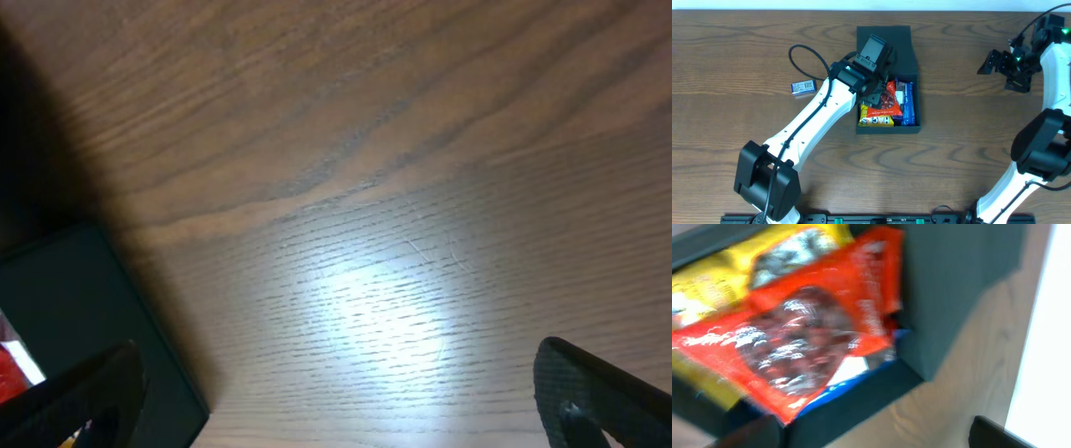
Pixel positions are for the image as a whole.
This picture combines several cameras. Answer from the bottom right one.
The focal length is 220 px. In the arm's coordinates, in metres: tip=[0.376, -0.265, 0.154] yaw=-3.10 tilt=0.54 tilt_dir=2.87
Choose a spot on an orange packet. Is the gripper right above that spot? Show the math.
Orange packet: pixel (808, 341)
Where the gripper would land: (815, 340)
Gap right in the image ≈ -0.004 m
Gap up in the image ≈ 0.001 m
Image right, in the arm's axes = (cos(yaw), sin(yaw)) = (cos(-3.10), sin(-3.10)) = (-0.999, -0.042)
Image up, in the arm's axes = (-sin(yaw), cos(yaw)) = (0.042, -0.999)
Move = gap right · image right + gap up · image up = -0.004 · (-0.999, -0.042) + 0.001 · (0.042, -0.999) = (0.004, -0.001) m
Target = tip + move = (0.376, -0.265) + (0.004, -0.001) = (0.380, -0.266) m
Distance to move = √(0.004² + (-0.001)²) = 0.004 m
Lined up (within 0.02 m)? 0.004 < 0.02, so yes
